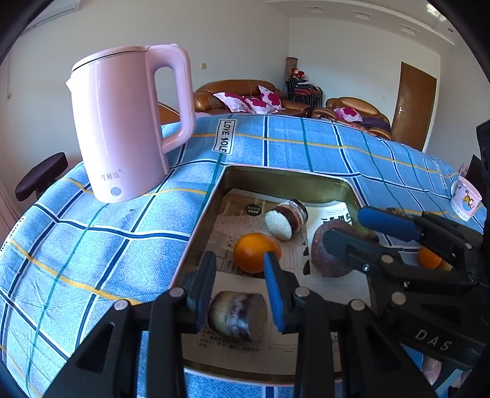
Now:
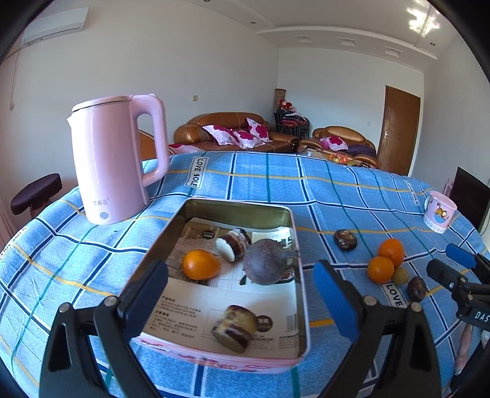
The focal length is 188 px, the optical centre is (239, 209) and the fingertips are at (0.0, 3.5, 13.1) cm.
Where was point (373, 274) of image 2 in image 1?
[423, 259]
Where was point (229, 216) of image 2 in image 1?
[275, 186]
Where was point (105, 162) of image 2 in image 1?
[115, 125]
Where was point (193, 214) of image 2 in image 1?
[232, 185]
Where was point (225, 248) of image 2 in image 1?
[280, 226]
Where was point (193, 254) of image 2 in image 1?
[249, 235]
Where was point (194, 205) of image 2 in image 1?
[234, 174]
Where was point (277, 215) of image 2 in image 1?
[332, 187]
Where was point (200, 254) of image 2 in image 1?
[257, 236]
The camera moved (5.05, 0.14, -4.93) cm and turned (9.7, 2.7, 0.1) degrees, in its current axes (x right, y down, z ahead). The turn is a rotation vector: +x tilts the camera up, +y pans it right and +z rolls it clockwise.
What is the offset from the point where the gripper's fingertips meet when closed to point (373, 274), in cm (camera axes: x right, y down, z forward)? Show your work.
In image 1: (423, 259)
Lens distortion: too large to triangulate
Depth by eye ≈ 18.3 cm
Right of the camera ≈ 17.0 cm
Down from the camera ≈ 8.2 cm
Offset = (right, down, depth) - fingertips = (17.0, 8.2, 18.3) - (0.0, 3.5, 13.1) = (17.0, 4.7, 5.2) cm
Between the fingers? no
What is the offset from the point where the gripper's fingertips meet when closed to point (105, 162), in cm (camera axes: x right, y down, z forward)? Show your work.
In image 1: (115, 125)
Lens distortion: too large to triangulate
Depth by eye ≈ 24.0 cm
Right of the camera ≈ -21.7 cm
Down from the camera ≈ -7.6 cm
Offset = (right, down, depth) - fingertips = (-21.7, -7.6, 24.0) - (0.0, 3.5, 13.1) = (-21.7, -11.1, 10.9) cm
Between the fingers? no
